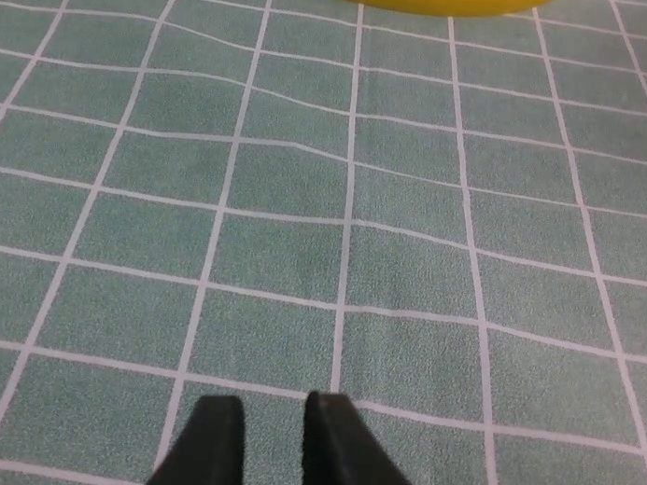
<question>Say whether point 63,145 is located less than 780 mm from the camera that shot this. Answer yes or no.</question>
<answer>yes</answer>
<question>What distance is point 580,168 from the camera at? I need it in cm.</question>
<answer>39.6 cm</answer>
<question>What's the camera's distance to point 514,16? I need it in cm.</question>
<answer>48.6 cm</answer>
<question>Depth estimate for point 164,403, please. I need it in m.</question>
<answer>0.264 m</answer>
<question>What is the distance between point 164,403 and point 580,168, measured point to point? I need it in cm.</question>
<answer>22.8 cm</answer>
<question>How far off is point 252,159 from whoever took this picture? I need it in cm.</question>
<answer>35.8 cm</answer>
